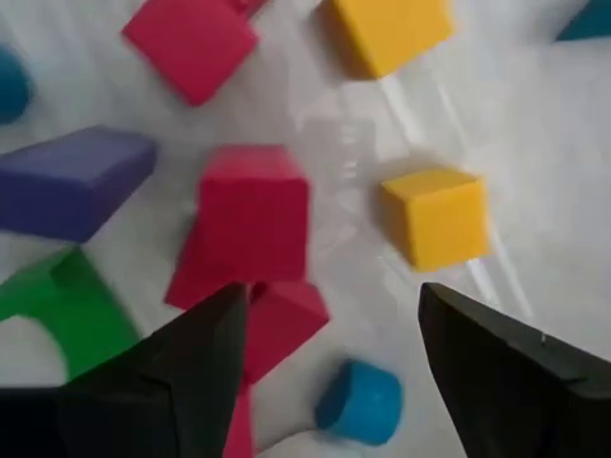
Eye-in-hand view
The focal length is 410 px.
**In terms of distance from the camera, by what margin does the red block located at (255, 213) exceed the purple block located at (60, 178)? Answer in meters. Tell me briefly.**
By about 0.023 metres.

